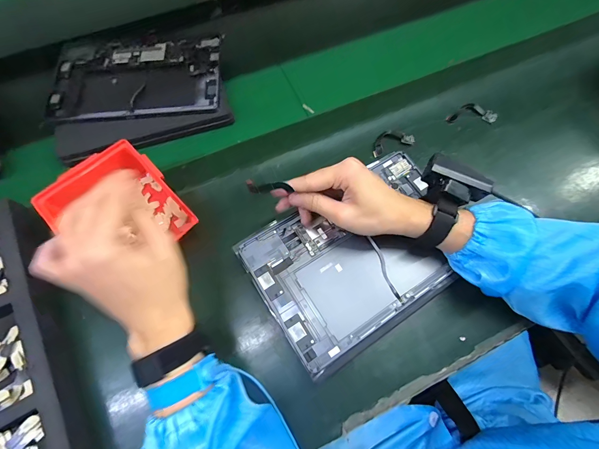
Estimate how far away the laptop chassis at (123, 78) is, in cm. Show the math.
Endpoints: (53, 85), (221, 76)
True size ≈ 26.1 cm
Apparent size = √((221 − 53)² + (85 − 76)²) = 168 px
Focal length ≈ 300 px
Distance from the camera = focal length × true size ÷ apparent size = 300 × 26.1 ÷ 168 = 46.6 cm
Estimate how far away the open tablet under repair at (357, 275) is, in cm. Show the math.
Endpoints: (257, 290), (427, 184)
True size ≈ 24.4 cm
Apparent size = √((427 − 257)² + (290 − 184)²) = 200 px
Distance from the camera = focal length × true size ÷ apparent size = 300 × 24.4 ÷ 200 = 36.6 cm
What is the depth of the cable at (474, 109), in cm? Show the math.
Endpoints: (446, 118), (497, 118)
True size ≈ 8.1 cm
Apparent size = 497 − 446 = 51 px
Distance from the camera = focal length × true size ÷ apparent size = 300 × 8.1 ÷ 51 = 47.6 cm
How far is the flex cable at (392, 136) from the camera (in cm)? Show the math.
Endpoints: (372, 151), (414, 136)
True size ≈ 6.7 cm
Apparent size = √((414 − 372)² + (151 − 136)²) = 45 px
Distance from the camera = focal length × true size ÷ apparent size = 300 × 6.7 ÷ 45 = 44.7 cm
